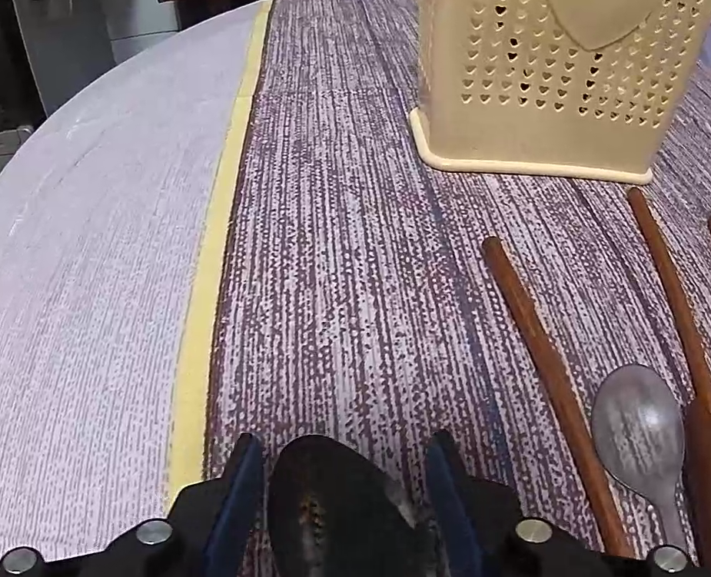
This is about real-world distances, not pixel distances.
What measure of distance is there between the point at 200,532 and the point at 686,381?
16.2 cm

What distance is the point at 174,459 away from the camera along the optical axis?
12.3 centimetres

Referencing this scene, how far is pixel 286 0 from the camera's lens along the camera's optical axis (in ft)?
1.311

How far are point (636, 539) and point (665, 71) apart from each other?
19.5cm

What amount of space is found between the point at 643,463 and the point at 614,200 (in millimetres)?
140

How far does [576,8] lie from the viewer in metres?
0.150

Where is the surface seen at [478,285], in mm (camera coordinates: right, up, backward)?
(44, 1, -167)

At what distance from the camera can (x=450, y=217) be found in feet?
0.630

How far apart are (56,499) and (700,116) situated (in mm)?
468

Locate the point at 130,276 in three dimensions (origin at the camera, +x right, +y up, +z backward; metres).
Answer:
(-0.088, 0.006, -0.171)

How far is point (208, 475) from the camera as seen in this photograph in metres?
0.121

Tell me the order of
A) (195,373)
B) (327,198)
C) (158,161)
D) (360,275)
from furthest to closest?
1. (158,161)
2. (327,198)
3. (360,275)
4. (195,373)

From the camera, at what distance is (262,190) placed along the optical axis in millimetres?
204

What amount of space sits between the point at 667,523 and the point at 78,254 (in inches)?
9.54

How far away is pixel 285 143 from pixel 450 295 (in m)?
0.123

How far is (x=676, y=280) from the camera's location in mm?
165

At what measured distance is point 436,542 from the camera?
0.337 ft

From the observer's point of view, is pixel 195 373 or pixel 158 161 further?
pixel 158 161

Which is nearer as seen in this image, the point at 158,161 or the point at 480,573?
the point at 480,573

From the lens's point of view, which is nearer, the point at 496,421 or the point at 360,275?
the point at 496,421

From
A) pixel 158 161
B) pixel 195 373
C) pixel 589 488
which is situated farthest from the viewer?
pixel 158 161

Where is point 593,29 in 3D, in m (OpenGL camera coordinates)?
(0.098, 0.109, -0.156)

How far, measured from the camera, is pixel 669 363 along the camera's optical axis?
14.3cm
